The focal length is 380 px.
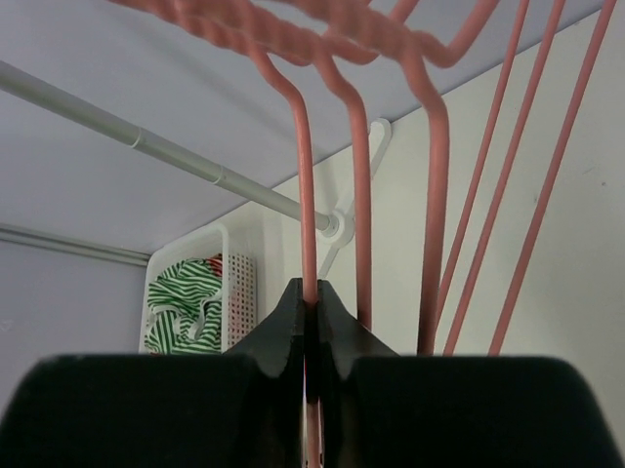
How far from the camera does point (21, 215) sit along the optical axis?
2.491 feet

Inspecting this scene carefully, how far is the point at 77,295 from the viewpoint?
87.5 centimetres

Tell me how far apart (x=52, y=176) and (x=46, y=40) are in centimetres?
29.9

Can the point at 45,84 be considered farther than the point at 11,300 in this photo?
No

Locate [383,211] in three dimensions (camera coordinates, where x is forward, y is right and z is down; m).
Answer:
(0.584, 0.102, -0.041)

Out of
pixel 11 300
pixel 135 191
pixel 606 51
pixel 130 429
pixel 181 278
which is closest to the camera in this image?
pixel 130 429

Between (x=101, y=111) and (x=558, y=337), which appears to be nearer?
(x=101, y=111)

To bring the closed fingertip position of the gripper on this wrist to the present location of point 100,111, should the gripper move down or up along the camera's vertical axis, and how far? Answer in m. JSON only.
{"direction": "up", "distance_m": 0.131}

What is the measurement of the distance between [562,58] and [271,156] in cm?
43.8

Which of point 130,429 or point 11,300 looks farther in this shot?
point 11,300

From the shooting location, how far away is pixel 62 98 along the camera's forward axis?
30.8cm

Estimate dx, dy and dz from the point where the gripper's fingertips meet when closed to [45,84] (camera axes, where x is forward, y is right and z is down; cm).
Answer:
(15.1, -21.3, -14.2)

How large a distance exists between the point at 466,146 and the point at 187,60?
14.91 inches

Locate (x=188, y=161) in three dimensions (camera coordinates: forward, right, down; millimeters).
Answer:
(401, -134, -81)

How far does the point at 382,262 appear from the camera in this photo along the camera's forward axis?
0.56 meters

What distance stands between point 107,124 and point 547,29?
19.96 inches

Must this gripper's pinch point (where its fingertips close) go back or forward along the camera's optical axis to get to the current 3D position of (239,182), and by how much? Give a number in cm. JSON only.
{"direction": "forward", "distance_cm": 30.4}

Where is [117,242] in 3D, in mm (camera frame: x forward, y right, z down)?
(921, -482, 10)

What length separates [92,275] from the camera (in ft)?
3.01

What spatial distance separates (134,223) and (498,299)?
2.428ft

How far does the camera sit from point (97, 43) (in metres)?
0.43

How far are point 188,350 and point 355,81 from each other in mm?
480

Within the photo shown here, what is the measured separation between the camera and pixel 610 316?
14.88 inches

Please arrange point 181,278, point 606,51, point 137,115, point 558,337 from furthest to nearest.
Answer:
point 181,278, point 137,115, point 606,51, point 558,337

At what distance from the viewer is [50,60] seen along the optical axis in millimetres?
442

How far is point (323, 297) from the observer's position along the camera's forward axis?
120 millimetres

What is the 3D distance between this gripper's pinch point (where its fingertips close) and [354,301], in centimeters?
43.8
